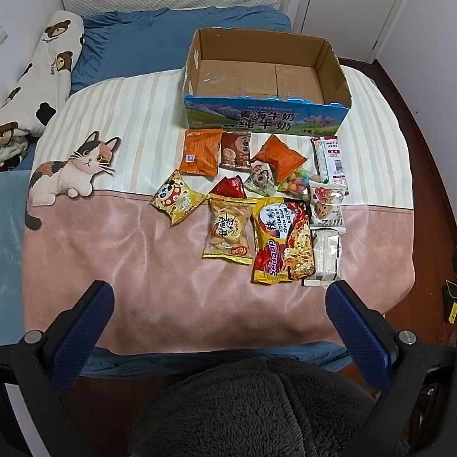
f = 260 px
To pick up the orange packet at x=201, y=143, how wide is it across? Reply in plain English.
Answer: roughly 7.2cm
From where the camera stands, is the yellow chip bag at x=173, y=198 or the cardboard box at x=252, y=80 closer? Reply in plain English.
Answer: Going with the yellow chip bag.
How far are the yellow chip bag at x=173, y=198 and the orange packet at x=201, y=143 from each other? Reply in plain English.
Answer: Roughly 13.2cm.
